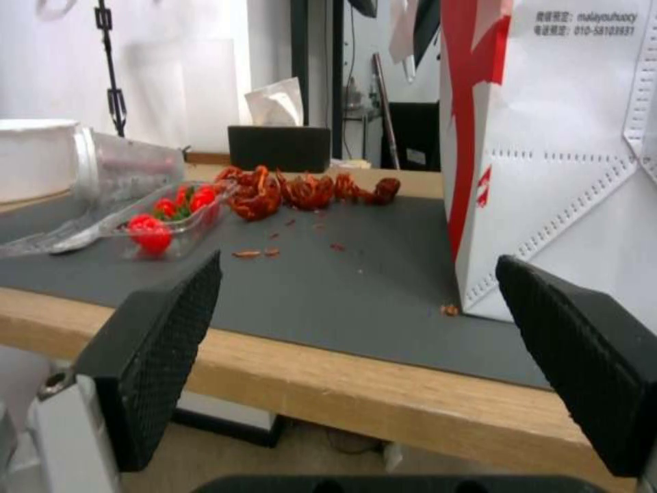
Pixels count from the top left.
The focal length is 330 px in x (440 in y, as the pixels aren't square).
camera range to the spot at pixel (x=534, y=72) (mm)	230
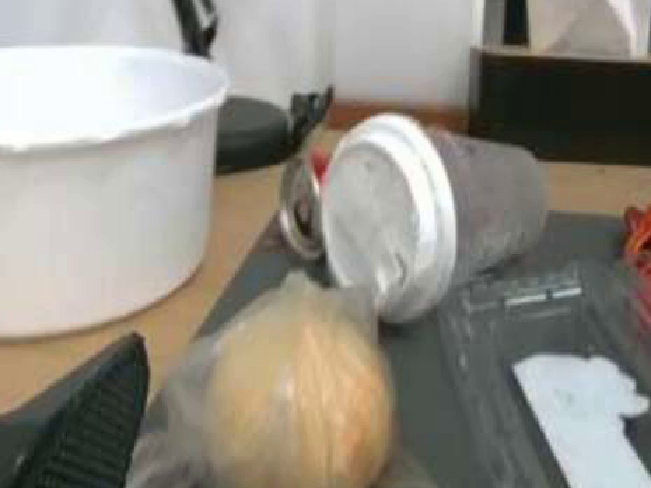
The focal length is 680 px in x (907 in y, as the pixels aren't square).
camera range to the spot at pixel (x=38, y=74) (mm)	533
